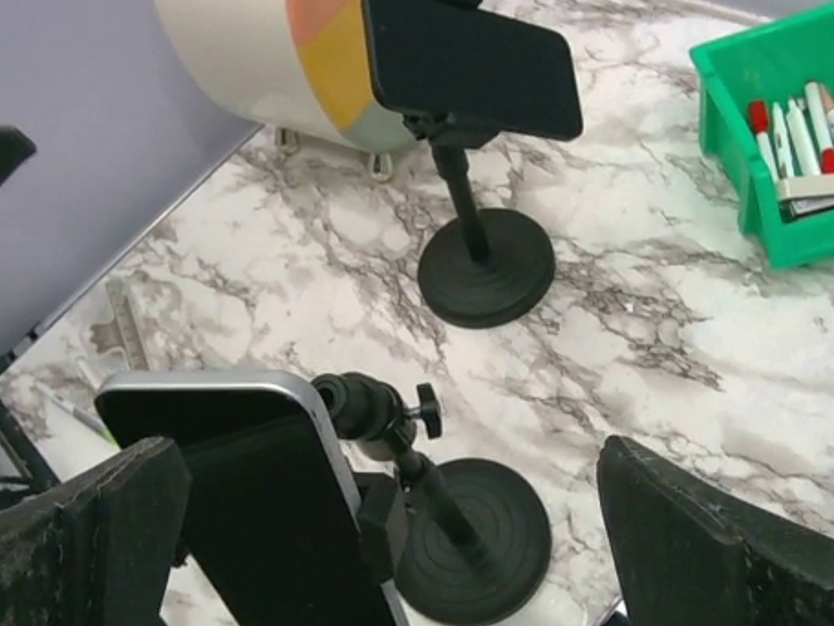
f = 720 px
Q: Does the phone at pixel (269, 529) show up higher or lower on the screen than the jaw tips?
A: lower
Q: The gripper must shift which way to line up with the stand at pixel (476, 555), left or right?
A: right
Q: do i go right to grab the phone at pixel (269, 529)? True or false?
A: false
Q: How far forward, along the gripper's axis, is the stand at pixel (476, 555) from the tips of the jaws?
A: 121 mm
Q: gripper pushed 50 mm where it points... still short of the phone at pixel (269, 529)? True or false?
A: false
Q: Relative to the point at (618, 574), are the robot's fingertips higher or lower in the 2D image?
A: higher
